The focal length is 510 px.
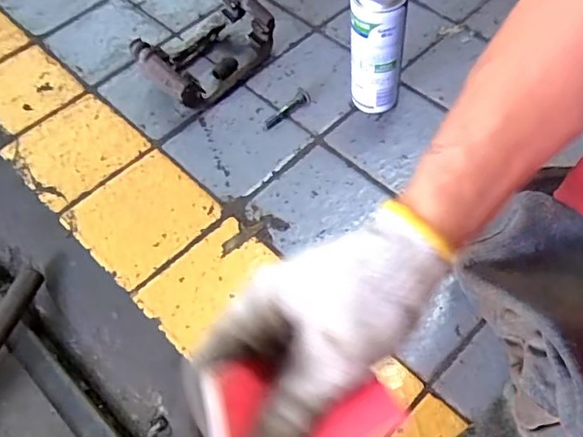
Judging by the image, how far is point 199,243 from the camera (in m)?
0.616

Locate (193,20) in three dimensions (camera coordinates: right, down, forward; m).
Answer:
(-0.154, -0.315, 0.839)

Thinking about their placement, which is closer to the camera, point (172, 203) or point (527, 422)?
point (527, 422)

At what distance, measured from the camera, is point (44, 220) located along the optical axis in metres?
0.658

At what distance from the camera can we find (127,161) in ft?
2.287

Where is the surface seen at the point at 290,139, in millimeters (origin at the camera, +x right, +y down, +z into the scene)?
(0, -106, 684)

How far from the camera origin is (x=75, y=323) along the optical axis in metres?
0.602

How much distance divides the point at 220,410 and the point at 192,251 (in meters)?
0.388

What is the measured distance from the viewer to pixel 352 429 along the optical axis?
9.58 inches

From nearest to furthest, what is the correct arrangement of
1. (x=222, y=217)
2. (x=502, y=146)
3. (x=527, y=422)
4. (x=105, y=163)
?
(x=502, y=146) → (x=527, y=422) → (x=222, y=217) → (x=105, y=163)

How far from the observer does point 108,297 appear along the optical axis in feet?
1.954

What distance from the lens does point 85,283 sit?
0.615 metres

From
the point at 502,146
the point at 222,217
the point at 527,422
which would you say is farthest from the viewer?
the point at 222,217

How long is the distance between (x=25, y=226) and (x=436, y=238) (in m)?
0.574

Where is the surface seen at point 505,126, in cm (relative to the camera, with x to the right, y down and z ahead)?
(12.3, -5.3, 28.4)

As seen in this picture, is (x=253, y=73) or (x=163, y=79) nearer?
(x=163, y=79)

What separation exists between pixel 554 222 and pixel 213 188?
1.322ft

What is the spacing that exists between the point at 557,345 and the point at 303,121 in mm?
451

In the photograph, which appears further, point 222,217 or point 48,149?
point 48,149

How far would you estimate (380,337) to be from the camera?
0.782 ft

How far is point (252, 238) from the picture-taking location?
610 mm

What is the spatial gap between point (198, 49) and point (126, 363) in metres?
0.466

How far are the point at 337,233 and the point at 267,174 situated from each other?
0.426 feet
